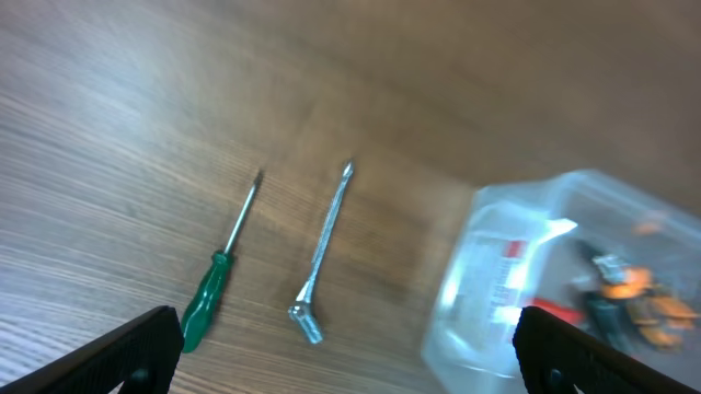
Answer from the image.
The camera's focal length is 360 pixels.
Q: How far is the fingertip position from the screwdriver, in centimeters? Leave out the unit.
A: 19.7
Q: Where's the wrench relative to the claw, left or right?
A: left
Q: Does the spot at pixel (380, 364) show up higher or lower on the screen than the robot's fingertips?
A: Lower
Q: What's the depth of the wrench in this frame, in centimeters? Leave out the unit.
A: 27.0
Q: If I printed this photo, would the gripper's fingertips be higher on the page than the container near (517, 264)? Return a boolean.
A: False
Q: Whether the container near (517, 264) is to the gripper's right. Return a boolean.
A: True
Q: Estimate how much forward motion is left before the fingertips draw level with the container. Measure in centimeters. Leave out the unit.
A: 11.2
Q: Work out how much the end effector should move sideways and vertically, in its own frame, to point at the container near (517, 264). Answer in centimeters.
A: right: 10.5, down: 6.4
